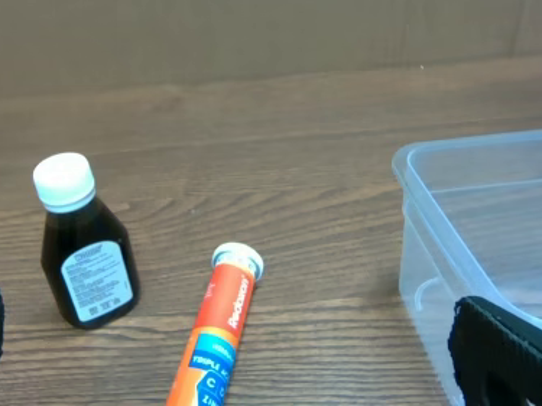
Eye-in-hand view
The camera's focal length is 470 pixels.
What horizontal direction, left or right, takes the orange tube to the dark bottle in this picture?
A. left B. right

A. left

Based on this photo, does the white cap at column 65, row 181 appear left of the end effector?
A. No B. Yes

B. Yes

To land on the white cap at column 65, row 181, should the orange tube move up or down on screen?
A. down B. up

B. up

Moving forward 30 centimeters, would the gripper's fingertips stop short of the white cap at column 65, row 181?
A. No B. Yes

A. No

